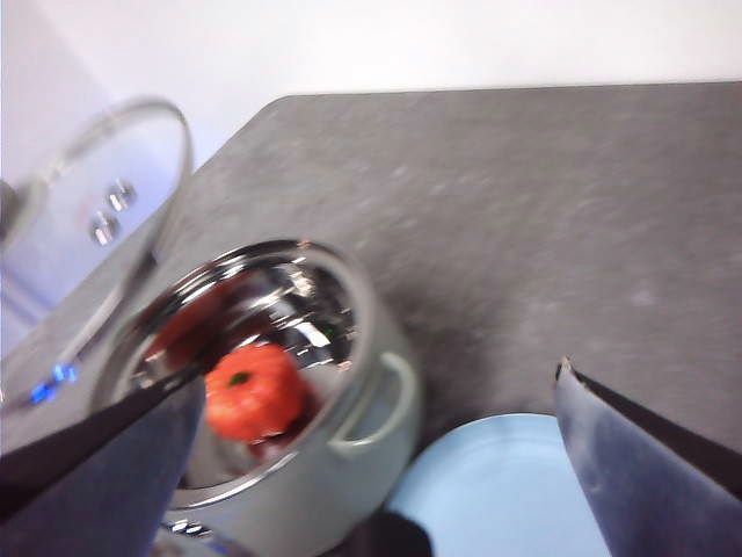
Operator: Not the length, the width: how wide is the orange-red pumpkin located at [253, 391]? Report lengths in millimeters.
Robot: That'd be about 78 millimeters.
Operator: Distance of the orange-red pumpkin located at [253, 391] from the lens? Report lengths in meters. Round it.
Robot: 0.40 meters or so.
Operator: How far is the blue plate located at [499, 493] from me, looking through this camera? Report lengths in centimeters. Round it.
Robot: Looks like 39 centimeters.
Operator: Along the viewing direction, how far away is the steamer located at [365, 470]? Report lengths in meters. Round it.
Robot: About 0.36 meters.
